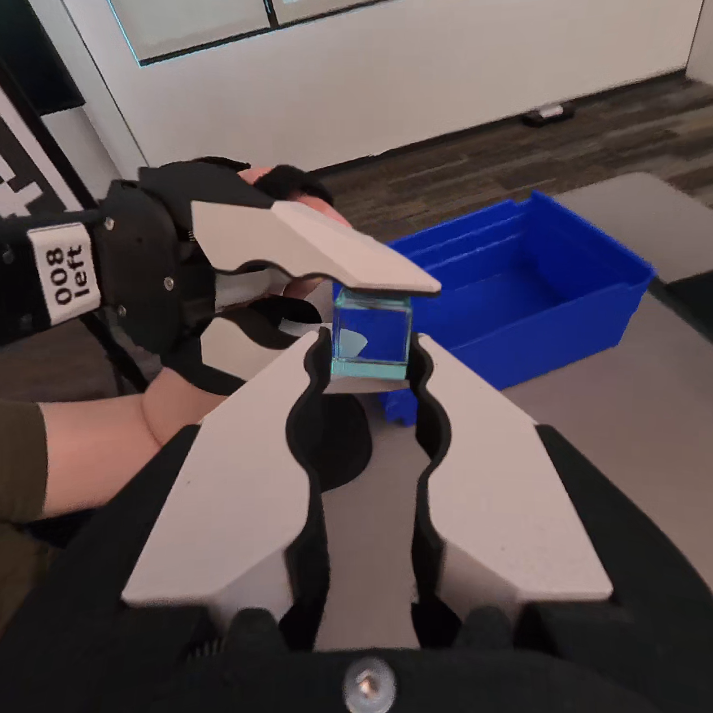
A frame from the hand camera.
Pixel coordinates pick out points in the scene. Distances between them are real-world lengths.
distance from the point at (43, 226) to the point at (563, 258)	0.53 metres
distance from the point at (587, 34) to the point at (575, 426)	3.13 metres
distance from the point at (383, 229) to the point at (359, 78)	0.97 metres
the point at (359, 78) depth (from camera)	2.58 metres
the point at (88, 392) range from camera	1.83 metres
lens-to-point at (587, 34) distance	2.63 metres
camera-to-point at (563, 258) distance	0.55 metres
